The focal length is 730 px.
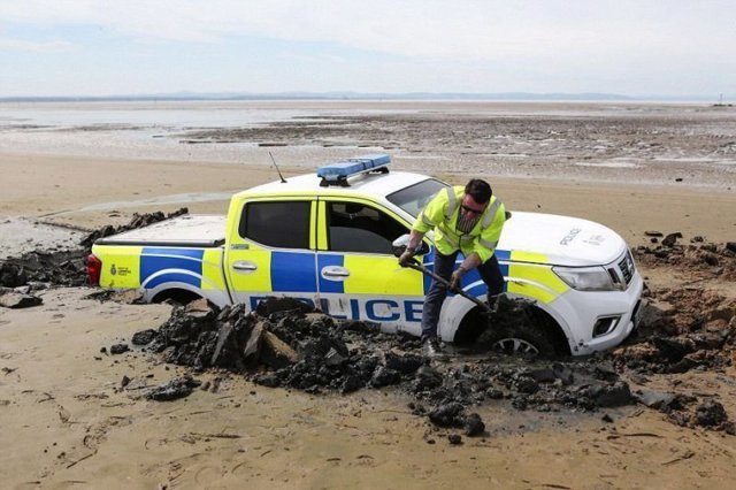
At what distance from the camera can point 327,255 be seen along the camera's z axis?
6.32 meters

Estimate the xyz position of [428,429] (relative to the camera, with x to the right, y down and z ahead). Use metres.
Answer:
(0.38, 1.16, 4.59)

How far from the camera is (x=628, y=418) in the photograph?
4.69 meters

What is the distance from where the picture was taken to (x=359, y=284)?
245 inches

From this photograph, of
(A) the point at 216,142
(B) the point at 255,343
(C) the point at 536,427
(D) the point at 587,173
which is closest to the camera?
(C) the point at 536,427

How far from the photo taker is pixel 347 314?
631 centimetres

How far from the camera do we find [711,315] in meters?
6.64

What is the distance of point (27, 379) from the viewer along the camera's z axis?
5562mm

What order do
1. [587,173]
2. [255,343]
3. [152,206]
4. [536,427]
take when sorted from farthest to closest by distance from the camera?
[587,173]
[152,206]
[255,343]
[536,427]

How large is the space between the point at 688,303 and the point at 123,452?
549 centimetres

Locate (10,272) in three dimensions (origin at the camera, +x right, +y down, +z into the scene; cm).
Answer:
(-419, 32, 856)

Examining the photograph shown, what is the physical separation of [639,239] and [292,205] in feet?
20.7

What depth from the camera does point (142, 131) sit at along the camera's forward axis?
141 feet

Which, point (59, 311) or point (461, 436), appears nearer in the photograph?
point (461, 436)

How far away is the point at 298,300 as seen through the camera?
21.0ft

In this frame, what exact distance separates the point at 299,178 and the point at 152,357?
87.5 inches

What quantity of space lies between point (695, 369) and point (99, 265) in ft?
18.0

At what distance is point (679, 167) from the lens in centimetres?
2100

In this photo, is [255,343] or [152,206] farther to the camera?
[152,206]

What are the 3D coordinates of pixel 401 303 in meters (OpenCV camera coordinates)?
(0.29, 0.49, 6.17)

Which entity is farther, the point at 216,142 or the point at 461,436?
the point at 216,142

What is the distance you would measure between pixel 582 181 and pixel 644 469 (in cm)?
1502

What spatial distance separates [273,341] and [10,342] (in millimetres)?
2497
